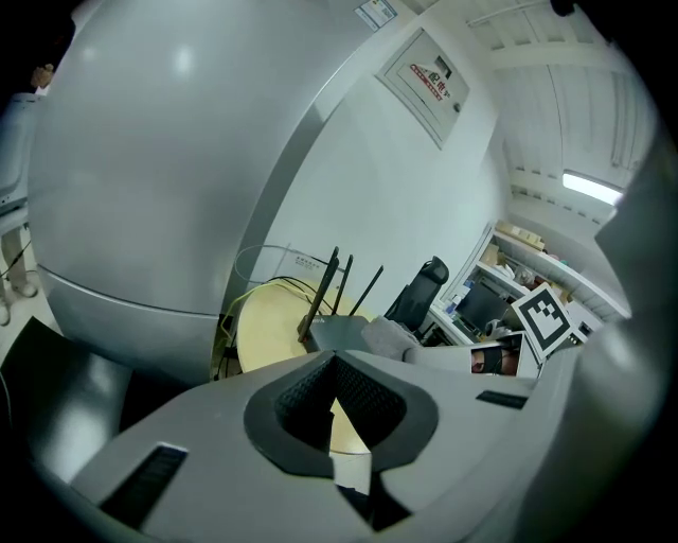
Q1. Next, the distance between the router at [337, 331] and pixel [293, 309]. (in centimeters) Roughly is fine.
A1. Approx. 14 cm.

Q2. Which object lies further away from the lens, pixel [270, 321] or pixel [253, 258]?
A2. Pixel [253, 258].

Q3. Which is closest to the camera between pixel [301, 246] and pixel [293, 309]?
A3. Pixel [293, 309].

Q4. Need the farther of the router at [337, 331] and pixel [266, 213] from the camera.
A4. Pixel [266, 213].

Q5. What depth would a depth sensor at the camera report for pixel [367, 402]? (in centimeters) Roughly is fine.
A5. Approx. 7 cm.

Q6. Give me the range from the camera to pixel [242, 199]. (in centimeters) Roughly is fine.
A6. Approx. 23 cm.

